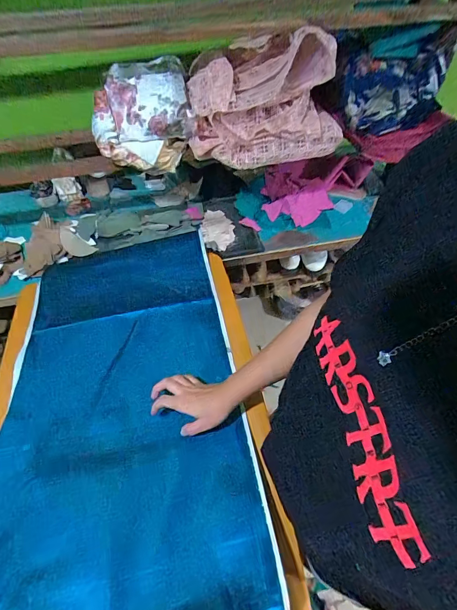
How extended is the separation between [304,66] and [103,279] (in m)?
0.598

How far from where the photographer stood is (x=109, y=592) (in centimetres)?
41.3

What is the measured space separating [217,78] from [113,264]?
1.461 ft

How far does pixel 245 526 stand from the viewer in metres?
0.464

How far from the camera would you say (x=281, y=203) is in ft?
3.300

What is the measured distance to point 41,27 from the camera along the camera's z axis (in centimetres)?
54.1

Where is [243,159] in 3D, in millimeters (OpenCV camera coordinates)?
(33, -322, 749)

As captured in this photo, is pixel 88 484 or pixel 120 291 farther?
pixel 120 291

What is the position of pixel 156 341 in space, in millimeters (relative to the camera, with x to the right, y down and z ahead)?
(-143, 73, 668)

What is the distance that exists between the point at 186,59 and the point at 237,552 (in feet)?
2.890

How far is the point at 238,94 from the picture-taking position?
66.9 cm

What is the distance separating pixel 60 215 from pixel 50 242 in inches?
6.13

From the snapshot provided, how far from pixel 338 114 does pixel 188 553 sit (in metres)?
0.860

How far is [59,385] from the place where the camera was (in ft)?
2.032

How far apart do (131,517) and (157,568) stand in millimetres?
78

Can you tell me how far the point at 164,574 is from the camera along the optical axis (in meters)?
0.425

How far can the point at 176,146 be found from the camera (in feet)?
2.467

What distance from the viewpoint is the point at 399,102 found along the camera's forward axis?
2.318 ft

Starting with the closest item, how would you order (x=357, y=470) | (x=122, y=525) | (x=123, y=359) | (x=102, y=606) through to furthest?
1. (x=357, y=470)
2. (x=102, y=606)
3. (x=122, y=525)
4. (x=123, y=359)

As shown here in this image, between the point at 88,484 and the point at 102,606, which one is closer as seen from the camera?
the point at 102,606

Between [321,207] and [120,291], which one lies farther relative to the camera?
[321,207]

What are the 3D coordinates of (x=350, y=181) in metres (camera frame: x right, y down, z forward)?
(0.370, -0.376, 1.025)

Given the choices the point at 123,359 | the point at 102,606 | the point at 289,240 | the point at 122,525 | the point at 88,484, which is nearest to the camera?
the point at 102,606
